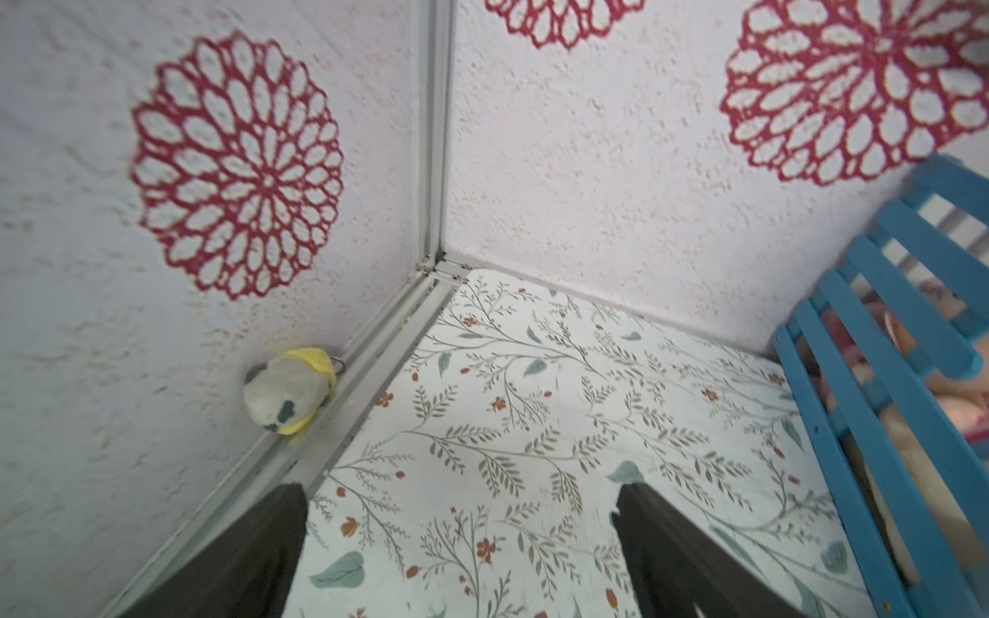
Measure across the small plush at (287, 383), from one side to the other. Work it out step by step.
Real span ≈ 5.8 cm
Edge pixels: (263, 365), (320, 408)
Span in the image = √((320 − 263)² + (408 − 365)²) = 71 px
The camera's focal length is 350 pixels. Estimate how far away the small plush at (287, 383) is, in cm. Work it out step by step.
Distance = focal length × real span / span in the image = 350 × 5.8 / 71 = 28.6 cm
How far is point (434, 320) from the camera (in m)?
0.409
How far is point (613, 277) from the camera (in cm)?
45.4
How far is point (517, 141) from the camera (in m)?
0.413
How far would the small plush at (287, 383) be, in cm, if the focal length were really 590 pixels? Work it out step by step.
Distance = focal length × real span / span in the image = 590 × 5.8 / 71 = 48.2 cm
